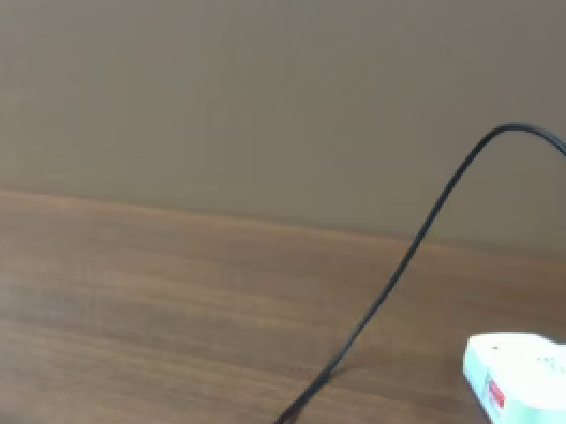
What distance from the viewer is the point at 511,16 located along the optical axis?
54.8 cm

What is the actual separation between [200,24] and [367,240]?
9.32 inches

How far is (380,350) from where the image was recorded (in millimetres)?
467

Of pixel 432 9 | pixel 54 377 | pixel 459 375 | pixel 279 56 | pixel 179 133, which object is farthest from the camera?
pixel 179 133

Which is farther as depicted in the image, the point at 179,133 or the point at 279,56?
the point at 179,133

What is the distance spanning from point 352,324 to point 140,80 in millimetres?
302

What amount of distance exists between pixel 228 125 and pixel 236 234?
99 mm

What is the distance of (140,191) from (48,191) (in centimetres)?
10.8

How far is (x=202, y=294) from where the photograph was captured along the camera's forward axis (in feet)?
1.717

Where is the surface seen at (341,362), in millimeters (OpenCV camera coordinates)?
(36, 96, 449)

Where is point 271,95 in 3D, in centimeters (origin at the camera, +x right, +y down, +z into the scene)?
(-1.2, -10.1, 61.1)

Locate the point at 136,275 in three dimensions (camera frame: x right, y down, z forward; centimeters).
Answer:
(-11.9, 5.1, 54.8)

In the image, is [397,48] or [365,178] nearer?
[397,48]

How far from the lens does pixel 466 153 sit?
0.594 metres

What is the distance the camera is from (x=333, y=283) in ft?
1.794

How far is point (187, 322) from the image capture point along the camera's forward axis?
486 millimetres

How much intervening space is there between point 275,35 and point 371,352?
27.8 centimetres

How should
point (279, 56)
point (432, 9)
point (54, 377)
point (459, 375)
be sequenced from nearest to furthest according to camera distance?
1. point (54, 377)
2. point (459, 375)
3. point (432, 9)
4. point (279, 56)

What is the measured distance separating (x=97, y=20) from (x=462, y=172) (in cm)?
34.4

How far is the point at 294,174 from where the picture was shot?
635 mm

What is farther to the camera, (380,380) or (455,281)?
(455,281)

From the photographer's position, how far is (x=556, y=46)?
1.801ft

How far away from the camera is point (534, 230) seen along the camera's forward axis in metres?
0.606
